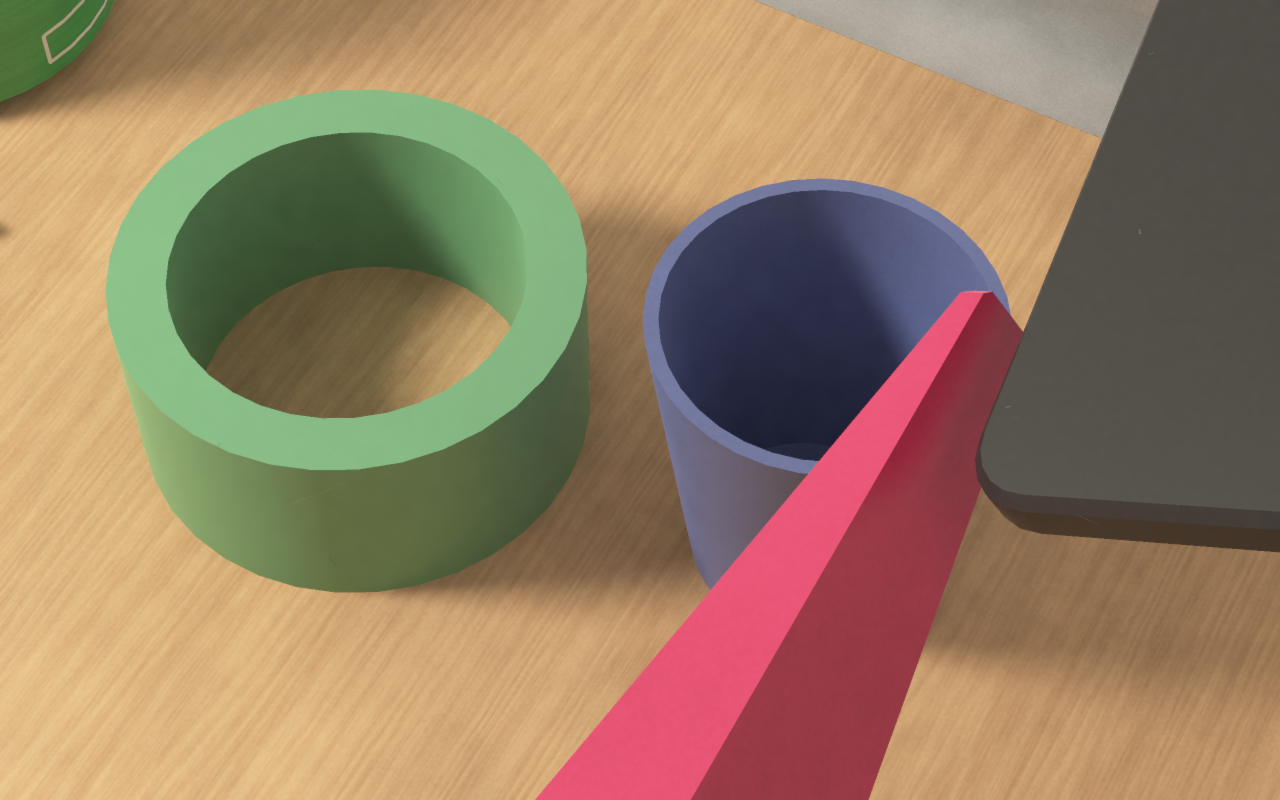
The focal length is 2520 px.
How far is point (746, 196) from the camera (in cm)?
50.3
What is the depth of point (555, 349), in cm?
51.9
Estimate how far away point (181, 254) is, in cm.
54.2
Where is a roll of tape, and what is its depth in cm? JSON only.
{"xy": [317, 219], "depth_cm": 57.5}
